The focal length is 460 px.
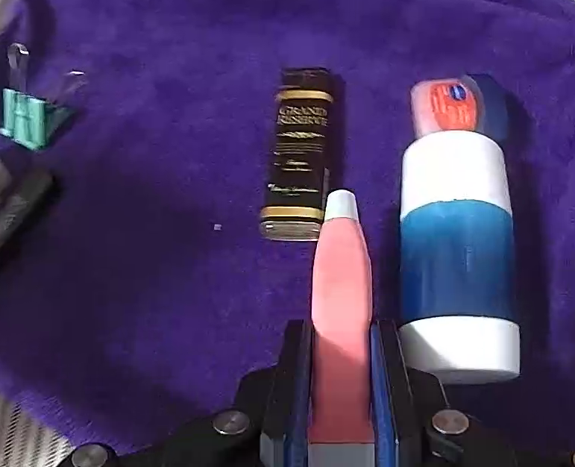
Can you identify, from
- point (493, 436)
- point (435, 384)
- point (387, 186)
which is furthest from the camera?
point (387, 186)

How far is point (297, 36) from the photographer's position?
20.4 cm

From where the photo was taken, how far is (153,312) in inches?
6.45

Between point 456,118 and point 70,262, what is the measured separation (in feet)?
0.544

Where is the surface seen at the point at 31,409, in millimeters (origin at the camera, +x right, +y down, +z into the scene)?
(-81, 54, 120)

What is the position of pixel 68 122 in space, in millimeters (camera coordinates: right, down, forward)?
(-117, -57, 218)

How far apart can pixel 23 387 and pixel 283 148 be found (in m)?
0.127

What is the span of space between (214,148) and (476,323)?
129 millimetres

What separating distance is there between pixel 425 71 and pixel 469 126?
45 mm

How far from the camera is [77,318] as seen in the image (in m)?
0.168

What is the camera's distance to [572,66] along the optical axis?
0.151m

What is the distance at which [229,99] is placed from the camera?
0.665 feet

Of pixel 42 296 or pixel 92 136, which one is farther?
pixel 92 136

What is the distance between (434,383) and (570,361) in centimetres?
5.1

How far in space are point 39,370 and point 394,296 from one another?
14.2 centimetres

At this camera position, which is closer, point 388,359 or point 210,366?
point 388,359

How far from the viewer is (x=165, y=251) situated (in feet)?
0.571

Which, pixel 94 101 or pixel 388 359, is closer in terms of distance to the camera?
pixel 388 359

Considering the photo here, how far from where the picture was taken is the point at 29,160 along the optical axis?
21.1cm

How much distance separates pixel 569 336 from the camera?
115 mm

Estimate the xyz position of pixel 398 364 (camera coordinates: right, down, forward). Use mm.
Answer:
(24, 30, 98)

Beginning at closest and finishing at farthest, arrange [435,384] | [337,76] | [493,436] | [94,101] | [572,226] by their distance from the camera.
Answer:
1. [493,436]
2. [435,384]
3. [572,226]
4. [337,76]
5. [94,101]

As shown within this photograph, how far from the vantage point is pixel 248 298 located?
160 mm
